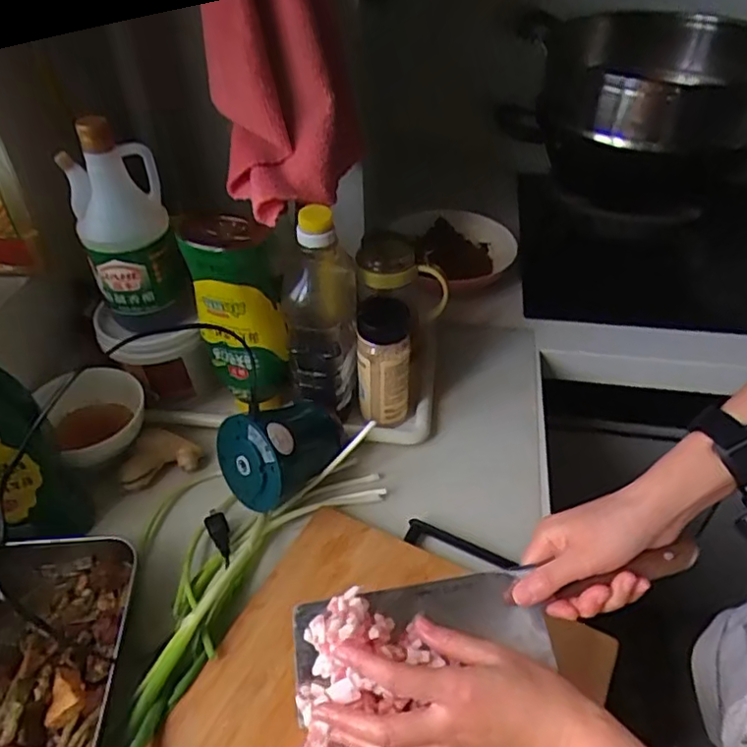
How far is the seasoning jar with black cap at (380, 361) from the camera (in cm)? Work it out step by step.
Edges: (383, 295), (383, 426)
Physical size ≈ 14.6 cm
Apparent size = 426 − 295 = 131 px
Focal length ≈ 620 px
Depth = focal length × physical size ÷ apparent size = 620 × 14.6 ÷ 131 = 69.1 cm
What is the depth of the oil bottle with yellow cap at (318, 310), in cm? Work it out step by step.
Edges: (318, 204), (318, 402)
Physical size ≈ 21.7 cm
Apparent size = 402 − 204 = 198 px
Depth = focal length × physical size ÷ apparent size = 620 × 21.7 ÷ 198 = 67.9 cm
